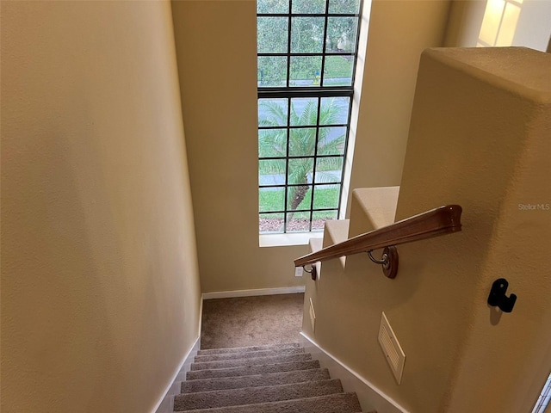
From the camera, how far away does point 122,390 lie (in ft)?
5.22

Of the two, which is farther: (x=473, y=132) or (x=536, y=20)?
(x=536, y=20)

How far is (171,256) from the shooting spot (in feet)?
9.16

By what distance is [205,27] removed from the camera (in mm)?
3504

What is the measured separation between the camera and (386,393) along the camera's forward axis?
171 cm

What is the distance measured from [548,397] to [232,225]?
3430 mm

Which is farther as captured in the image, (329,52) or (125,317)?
(329,52)

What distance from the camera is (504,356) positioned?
3.84ft

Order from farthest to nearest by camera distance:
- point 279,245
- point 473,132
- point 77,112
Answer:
point 279,245 > point 77,112 > point 473,132

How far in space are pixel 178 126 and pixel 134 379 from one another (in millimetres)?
2197

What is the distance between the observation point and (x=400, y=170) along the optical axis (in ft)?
14.5

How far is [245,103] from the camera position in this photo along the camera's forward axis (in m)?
3.88

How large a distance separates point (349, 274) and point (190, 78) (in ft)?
7.91

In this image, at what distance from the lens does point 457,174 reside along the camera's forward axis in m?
1.07

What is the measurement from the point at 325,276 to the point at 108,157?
63.2 inches

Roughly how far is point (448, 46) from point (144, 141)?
2898 millimetres

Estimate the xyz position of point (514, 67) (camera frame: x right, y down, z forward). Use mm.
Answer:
(554, -323, 992)

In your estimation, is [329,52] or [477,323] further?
[329,52]

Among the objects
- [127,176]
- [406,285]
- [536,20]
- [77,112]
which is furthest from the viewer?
[536,20]

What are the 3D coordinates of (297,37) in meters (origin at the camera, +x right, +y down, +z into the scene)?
(0.20, -1.53, 3.87)

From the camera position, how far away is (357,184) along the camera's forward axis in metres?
4.45

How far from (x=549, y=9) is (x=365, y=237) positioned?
2.12m

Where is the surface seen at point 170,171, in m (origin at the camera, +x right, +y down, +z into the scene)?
(-0.71, -0.24, 2.89)
